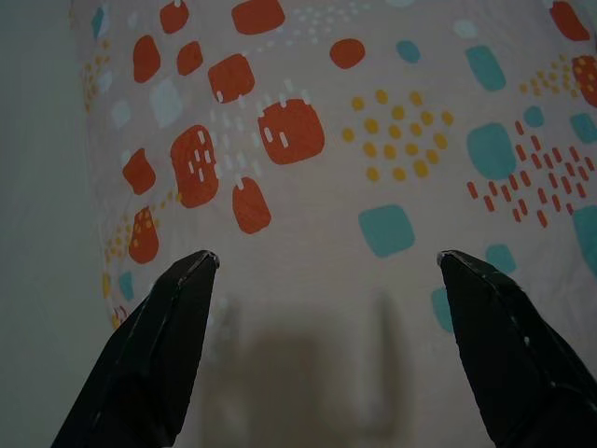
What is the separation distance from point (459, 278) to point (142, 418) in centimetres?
7.9

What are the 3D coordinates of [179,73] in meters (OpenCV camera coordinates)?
(-0.077, -0.095, 0.240)

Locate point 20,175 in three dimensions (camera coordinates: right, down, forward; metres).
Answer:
(-0.350, -0.058, 0.472)

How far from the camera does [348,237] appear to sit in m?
0.20

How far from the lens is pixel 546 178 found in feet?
0.67

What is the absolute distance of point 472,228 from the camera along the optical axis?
19.6 cm

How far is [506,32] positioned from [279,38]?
0.433 feet

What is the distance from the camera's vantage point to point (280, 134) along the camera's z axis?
0.685 ft

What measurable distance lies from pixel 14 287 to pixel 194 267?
0.45 m

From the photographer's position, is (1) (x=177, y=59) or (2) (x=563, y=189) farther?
(1) (x=177, y=59)

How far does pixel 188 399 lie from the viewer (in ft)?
0.28

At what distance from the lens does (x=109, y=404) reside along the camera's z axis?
2.42 inches

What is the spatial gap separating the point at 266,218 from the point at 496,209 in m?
0.12

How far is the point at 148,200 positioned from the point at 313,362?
0.14 m

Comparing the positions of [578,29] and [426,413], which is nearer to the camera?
[426,413]

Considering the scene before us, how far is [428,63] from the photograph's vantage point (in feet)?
0.70

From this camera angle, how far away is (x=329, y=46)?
8.54 inches

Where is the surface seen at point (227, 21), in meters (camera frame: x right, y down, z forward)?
(-0.046, -0.125, 0.236)

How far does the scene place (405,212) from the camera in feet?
0.65

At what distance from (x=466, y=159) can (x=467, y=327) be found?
0.13m
